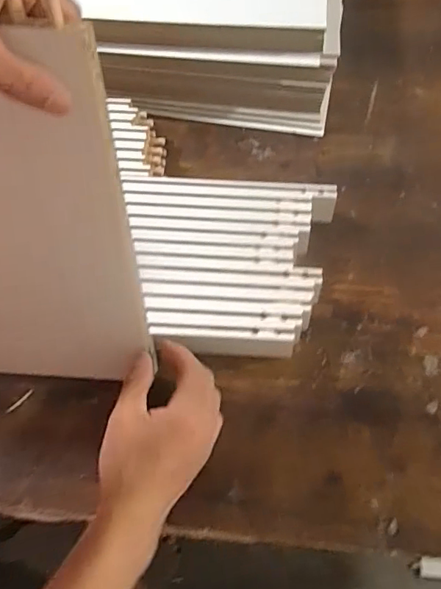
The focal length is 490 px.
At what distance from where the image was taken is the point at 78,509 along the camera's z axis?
1.538 feet

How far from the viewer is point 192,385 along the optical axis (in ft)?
1.42

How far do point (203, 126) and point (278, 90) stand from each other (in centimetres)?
11.3

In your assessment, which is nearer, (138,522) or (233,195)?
(138,522)

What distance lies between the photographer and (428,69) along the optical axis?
65.7 centimetres

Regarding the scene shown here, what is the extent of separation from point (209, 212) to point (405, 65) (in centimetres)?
40.4

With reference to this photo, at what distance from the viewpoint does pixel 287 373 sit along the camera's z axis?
503 millimetres

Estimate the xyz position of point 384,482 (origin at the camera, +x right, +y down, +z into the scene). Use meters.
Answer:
(0.149, 0.163, 0.451)

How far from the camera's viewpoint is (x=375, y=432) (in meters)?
0.47

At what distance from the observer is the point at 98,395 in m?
0.51

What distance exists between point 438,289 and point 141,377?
321mm

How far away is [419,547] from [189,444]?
0.21 metres

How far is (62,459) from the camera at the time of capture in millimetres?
482

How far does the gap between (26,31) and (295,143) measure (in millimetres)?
426

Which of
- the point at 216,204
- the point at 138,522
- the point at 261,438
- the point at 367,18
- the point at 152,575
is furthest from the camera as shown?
the point at 152,575

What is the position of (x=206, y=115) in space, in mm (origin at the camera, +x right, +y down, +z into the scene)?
(-19, -251, 654)

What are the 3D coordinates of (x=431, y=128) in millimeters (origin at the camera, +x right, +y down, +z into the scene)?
(289, -229, 619)

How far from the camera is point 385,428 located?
1.544ft

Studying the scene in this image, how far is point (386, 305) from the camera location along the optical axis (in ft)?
1.70

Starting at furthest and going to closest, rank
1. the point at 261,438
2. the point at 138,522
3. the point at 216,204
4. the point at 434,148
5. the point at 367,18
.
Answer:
the point at 367,18, the point at 434,148, the point at 216,204, the point at 261,438, the point at 138,522

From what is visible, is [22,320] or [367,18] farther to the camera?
[367,18]

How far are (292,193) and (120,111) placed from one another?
24.5cm

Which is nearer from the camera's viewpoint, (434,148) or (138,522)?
(138,522)
